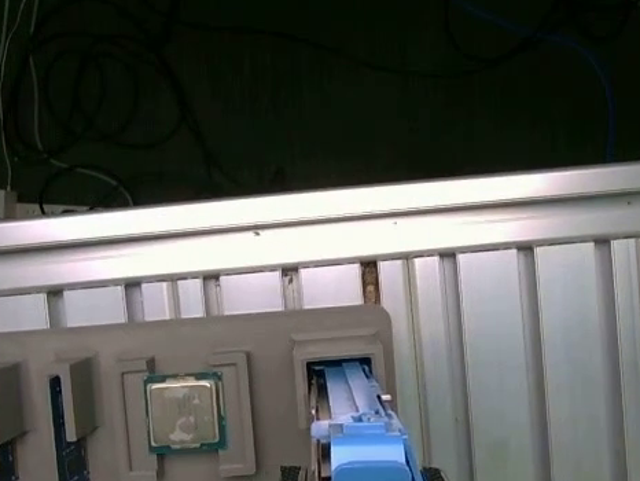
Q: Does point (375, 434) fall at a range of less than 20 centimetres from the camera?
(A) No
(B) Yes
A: (B)
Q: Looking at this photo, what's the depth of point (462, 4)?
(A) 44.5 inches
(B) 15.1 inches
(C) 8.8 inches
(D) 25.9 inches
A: (A)
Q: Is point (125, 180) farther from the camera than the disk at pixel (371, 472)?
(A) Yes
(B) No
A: (A)
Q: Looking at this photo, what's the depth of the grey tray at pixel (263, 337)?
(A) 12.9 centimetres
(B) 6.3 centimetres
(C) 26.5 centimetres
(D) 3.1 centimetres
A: (C)
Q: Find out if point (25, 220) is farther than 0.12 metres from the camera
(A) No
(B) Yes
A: (B)
